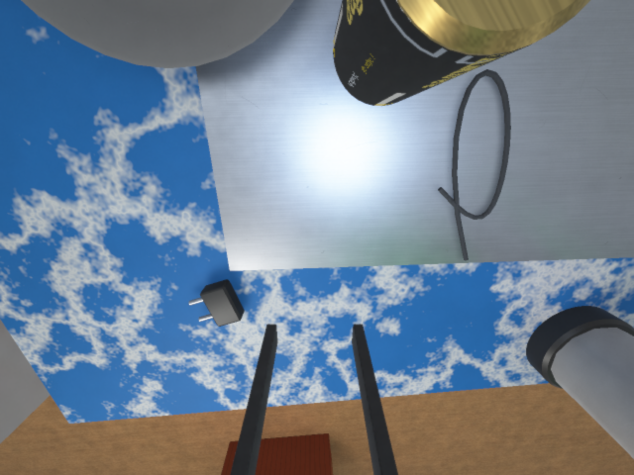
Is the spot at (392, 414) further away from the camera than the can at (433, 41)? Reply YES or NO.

YES

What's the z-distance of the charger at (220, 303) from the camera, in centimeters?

22.1 centimeters

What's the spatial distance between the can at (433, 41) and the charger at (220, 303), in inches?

8.7 inches

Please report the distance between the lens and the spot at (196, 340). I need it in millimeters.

254 millimeters

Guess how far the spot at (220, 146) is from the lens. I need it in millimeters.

187 millimeters

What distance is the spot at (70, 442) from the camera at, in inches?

53.6 inches

